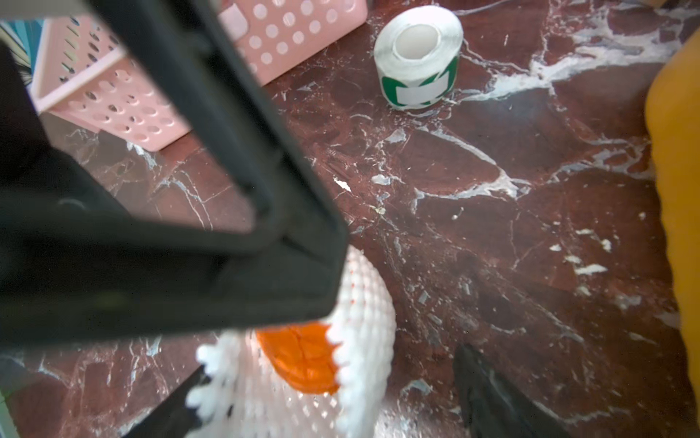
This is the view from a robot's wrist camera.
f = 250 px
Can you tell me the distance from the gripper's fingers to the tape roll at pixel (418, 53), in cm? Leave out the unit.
16.9
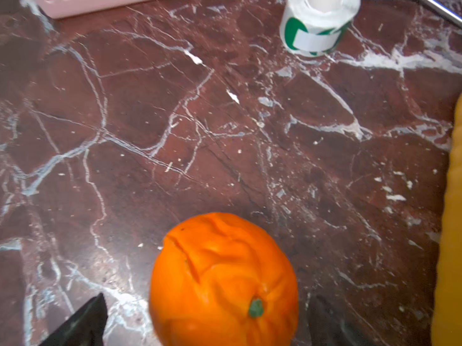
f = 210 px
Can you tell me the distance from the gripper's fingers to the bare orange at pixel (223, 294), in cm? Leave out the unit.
1.7
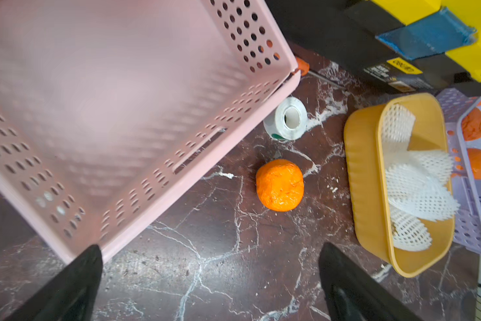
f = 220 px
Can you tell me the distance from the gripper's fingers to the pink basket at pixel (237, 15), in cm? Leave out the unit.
22.4
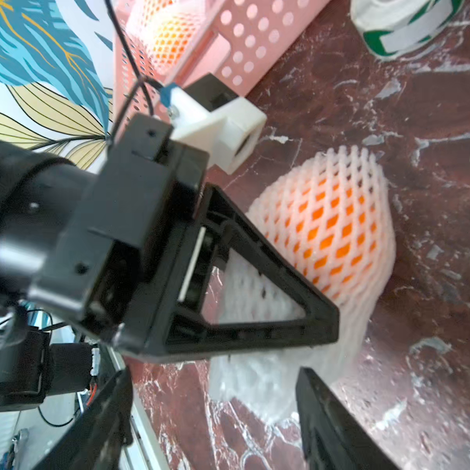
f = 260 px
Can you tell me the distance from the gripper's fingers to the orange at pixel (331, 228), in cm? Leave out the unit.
8.4
